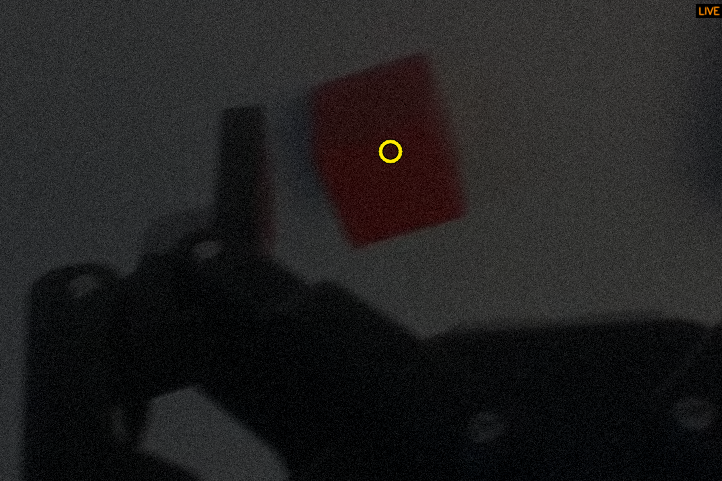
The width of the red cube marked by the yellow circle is 0.055m.
